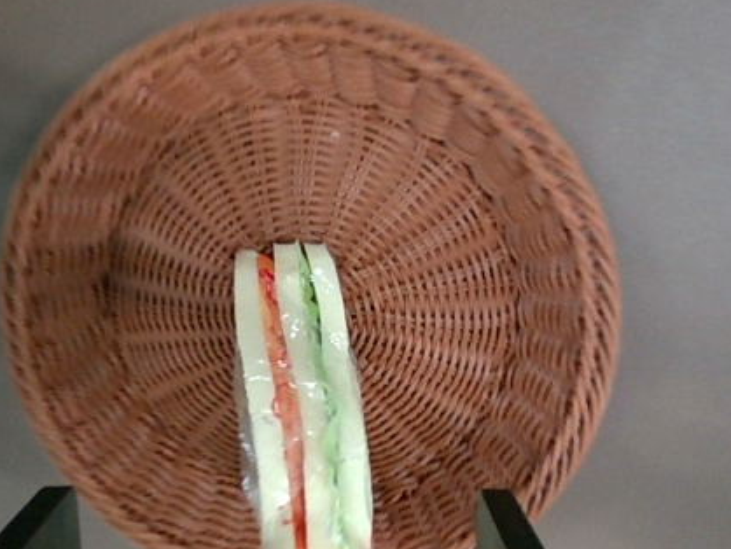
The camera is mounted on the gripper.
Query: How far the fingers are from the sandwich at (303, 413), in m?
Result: 0.126
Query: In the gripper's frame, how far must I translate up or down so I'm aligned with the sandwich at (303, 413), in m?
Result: 0.024 down
